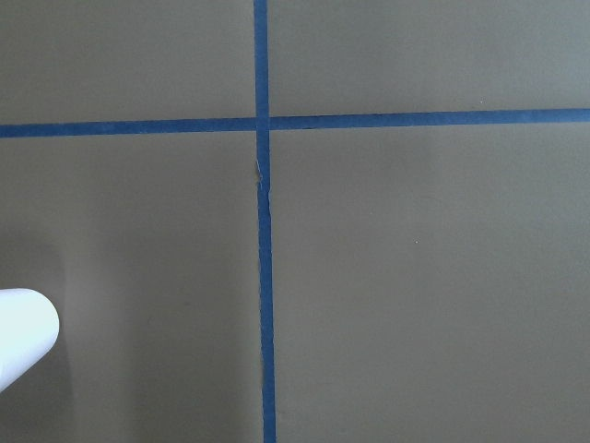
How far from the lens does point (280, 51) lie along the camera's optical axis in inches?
12.74

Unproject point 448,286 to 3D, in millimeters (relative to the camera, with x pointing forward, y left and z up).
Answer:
(329, -117, -51)

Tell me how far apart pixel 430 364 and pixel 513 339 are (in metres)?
0.067

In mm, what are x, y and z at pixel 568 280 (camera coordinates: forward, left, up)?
(327, -210, -46)

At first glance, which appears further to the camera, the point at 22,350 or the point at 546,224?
the point at 546,224

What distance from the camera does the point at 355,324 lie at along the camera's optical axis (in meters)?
0.331

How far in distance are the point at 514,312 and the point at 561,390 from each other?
0.238 ft

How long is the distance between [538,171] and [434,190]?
8.0cm

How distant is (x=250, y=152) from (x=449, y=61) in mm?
166

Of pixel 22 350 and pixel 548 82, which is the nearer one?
pixel 22 350

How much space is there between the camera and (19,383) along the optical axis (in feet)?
1.103

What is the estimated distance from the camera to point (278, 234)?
32.9 centimetres

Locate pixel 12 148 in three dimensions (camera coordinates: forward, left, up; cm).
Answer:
(33.0, 22.0, 5.6)

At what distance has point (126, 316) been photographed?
33.3cm

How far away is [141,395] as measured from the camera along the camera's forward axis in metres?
0.335

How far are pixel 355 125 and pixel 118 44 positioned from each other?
0.191 meters

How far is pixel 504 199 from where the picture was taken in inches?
12.83

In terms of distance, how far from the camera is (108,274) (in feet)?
1.090

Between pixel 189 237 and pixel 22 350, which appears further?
pixel 189 237

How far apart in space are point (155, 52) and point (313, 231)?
0.182 meters

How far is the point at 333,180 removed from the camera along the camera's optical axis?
12.88 inches
